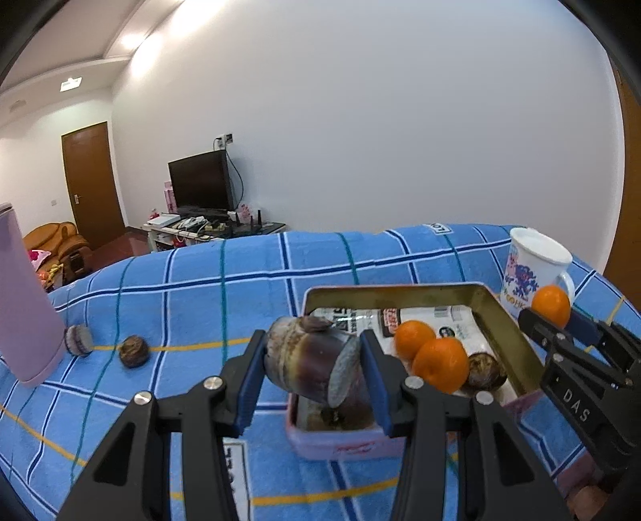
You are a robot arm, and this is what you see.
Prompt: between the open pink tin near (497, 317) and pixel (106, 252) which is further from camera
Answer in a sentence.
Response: In this photo, of the open pink tin near (497, 317) and pixel (106, 252), the more distant one is pixel (106, 252).

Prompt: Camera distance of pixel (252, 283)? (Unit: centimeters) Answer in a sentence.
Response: From the lens, pixel (252, 283) is about 28.0 cm away.

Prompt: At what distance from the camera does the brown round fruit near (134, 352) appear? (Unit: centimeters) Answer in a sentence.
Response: In this image, the depth of the brown round fruit near (134, 352) is roughly 20.0 cm.

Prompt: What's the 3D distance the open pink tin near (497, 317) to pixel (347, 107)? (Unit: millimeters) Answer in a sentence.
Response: The distance of the open pink tin near (497, 317) from pixel (347, 107) is about 1242 mm.

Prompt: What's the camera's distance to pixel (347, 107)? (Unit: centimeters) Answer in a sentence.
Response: In this image, the depth of pixel (347, 107) is roughly 104.7 cm.

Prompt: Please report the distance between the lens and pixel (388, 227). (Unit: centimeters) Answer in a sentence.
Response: Seen from the camera, pixel (388, 227) lies at a depth of 125.9 cm.

